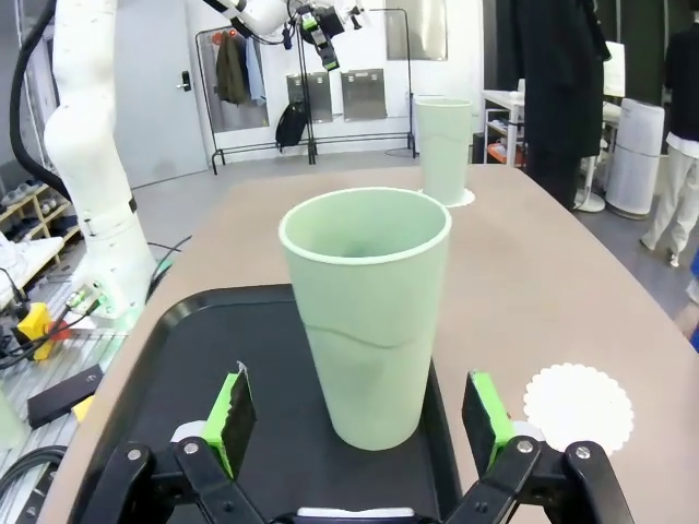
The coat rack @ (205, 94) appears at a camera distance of 349.1 centimeters.
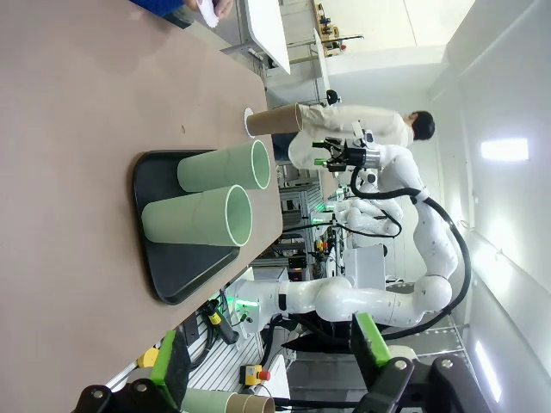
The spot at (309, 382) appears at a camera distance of 307.8 centimeters.
